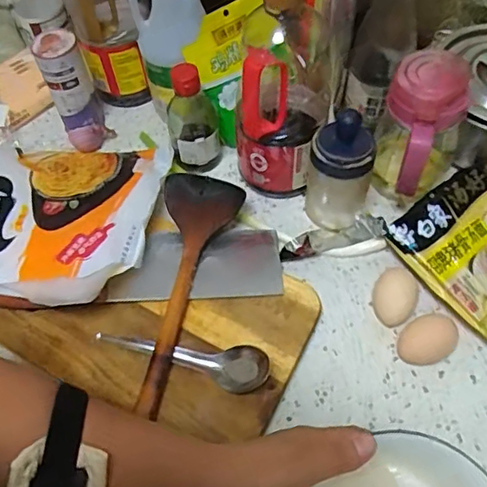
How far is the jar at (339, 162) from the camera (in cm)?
55.3
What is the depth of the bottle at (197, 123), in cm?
62.2
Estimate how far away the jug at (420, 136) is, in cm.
55.8
